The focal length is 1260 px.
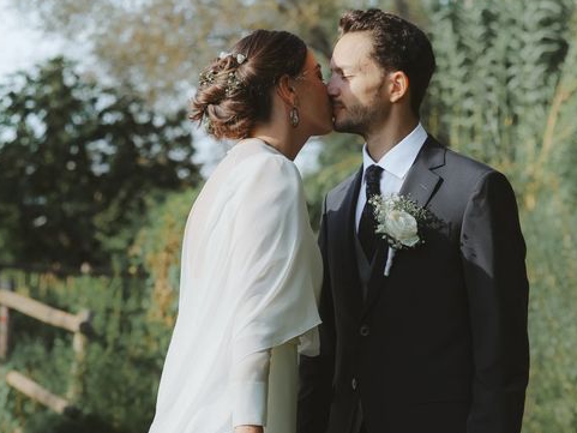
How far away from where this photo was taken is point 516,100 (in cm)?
1459

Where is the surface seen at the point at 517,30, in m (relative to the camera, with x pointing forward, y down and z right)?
(14.91, -2.20, 2.71)

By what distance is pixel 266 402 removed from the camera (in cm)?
291

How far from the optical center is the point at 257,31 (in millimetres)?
3120

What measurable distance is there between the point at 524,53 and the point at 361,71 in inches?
461

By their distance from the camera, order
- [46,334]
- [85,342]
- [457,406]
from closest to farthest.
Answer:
[457,406] → [85,342] → [46,334]

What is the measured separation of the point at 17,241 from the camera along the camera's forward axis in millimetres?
15039

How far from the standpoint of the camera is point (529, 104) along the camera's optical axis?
46.5 feet

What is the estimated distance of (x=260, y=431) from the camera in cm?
283

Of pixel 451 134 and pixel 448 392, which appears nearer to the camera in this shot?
pixel 448 392

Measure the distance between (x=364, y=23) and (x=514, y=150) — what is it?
1059 centimetres

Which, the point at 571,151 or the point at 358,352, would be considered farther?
the point at 571,151

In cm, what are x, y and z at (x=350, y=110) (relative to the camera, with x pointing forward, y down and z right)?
(333, -28, 16)

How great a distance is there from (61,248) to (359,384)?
12.1m

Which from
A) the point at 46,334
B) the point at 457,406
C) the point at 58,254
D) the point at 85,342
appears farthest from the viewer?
the point at 58,254

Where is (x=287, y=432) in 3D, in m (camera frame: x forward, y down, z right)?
(3.00, 0.52, 0.00)

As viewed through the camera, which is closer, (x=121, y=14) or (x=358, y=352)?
(x=358, y=352)

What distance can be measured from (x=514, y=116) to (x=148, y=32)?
5244 mm

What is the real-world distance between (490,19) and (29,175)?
5.85 meters

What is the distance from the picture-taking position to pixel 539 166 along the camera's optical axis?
12099mm

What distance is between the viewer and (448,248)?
3156 mm

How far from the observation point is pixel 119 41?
17.2 metres

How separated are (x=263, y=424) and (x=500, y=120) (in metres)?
12.0
